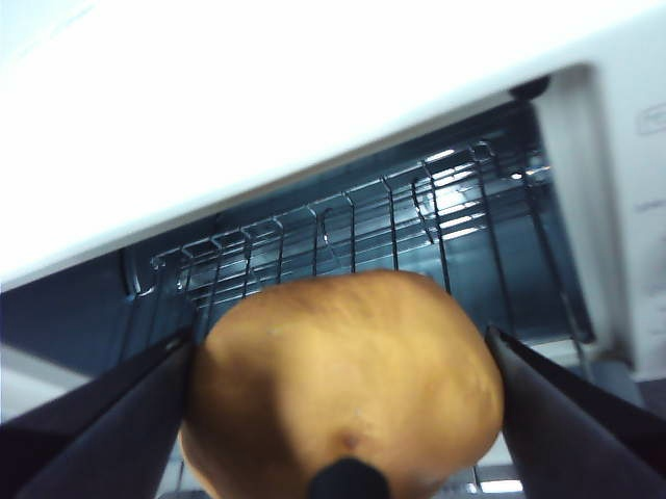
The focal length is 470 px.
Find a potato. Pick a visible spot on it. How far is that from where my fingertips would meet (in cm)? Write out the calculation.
Where the fingertips would meet: at (340, 338), depth ≈ 13.4 cm
Potato: at (343, 385), depth ≈ 9.7 cm
Forward = object depth - fingertip depth = 9.7 - 13.4 = -3.7 cm
Right of the fingertips ≈ 0.1 cm
Down from the fingertips ≈ 0.3 cm
Total distance = sqrt(forward^2 + right^2 + down^2) = sqrt((-3.7)^2 + 0.1^2 + 0.3^2) = 3.7 cm
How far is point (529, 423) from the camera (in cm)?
10.6
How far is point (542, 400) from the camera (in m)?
0.101
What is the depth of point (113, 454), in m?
0.089
